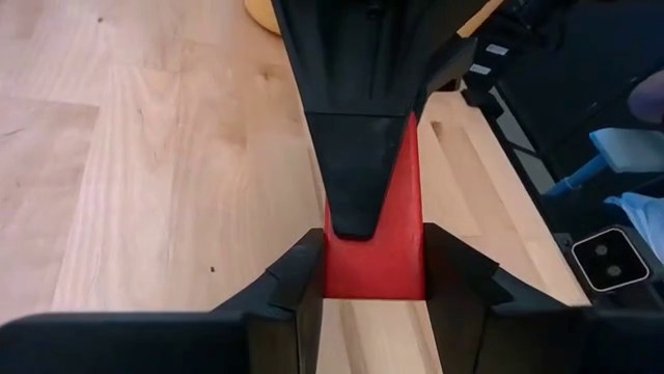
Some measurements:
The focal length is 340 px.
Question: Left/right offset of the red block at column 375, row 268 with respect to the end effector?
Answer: Right 0.001 metres

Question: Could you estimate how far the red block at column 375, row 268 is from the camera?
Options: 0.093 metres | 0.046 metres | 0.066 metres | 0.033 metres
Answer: 0.093 metres

